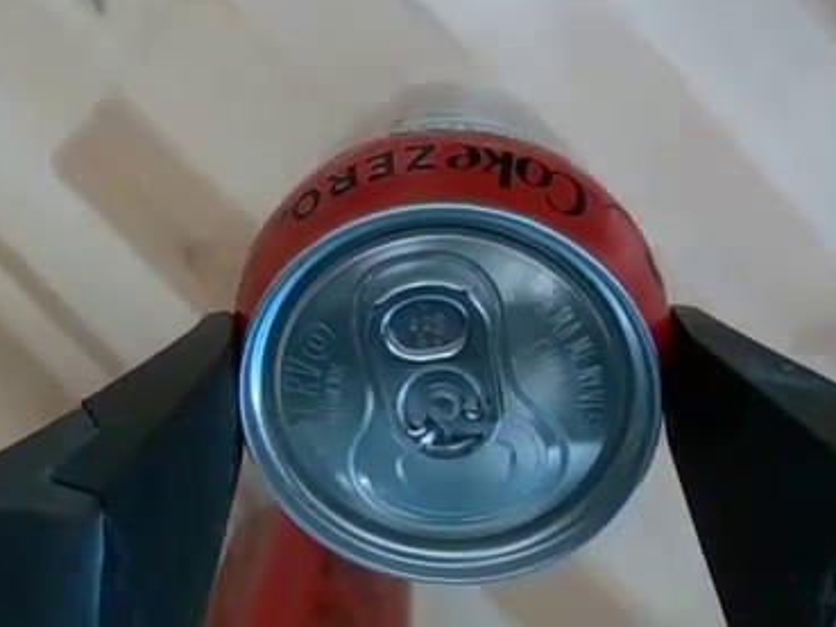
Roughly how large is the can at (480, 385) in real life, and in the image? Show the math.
Real size ~ 6.0 cm
Edge pixels: (289, 195), (611, 516)
Size in pixels = sqrt((611 - 289)**2 + (516 - 195)**2) = 455 px
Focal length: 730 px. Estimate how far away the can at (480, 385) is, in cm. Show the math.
Depth = focal length * real size / size in pixels = 730 * 6.0 / 455 = 9.6 cm
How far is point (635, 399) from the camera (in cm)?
9.3
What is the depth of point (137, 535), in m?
0.066
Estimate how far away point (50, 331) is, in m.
0.272
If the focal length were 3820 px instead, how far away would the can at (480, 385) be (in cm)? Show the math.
Depth = focal length * real size / size in pixels = 3820 * 6.0 / 455 = 50.4 cm
